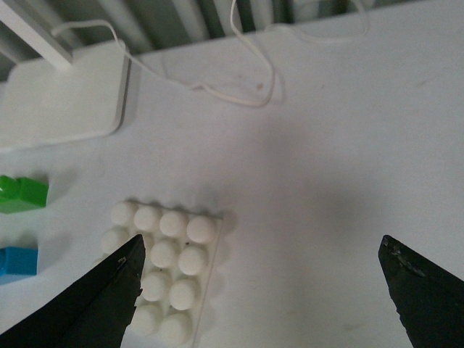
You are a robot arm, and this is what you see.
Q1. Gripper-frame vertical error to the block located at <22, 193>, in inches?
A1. For the arm to point straight at the block located at <22, 193>, its up/down shift in the gripper frame is 4.9 inches down.

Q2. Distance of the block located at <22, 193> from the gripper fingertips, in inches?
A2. Measured at the fingertips, my distance to the block located at <22, 193> is 14.4 inches.

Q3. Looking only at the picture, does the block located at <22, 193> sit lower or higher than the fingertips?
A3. The block located at <22, 193> is higher in the picture.

